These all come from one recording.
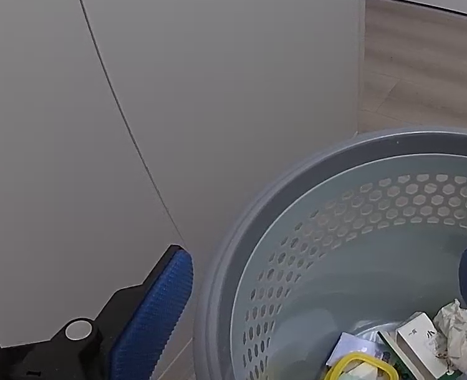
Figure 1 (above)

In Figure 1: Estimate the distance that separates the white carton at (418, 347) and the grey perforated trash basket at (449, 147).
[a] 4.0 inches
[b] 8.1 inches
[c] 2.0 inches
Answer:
b
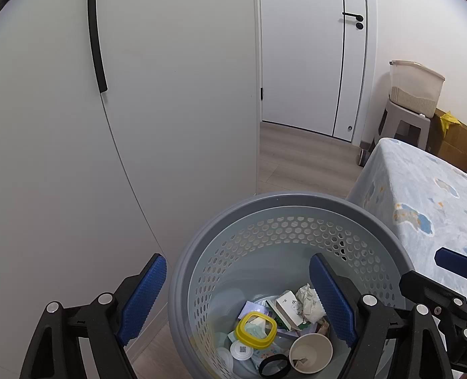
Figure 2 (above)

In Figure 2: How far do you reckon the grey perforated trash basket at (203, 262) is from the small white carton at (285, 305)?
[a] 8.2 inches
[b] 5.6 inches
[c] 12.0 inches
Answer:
a
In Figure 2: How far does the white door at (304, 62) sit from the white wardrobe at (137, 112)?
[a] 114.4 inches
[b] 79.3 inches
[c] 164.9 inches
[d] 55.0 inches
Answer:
d
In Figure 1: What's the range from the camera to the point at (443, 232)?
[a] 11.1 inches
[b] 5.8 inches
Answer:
a
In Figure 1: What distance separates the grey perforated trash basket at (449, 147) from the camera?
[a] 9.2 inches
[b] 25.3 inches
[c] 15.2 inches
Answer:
a
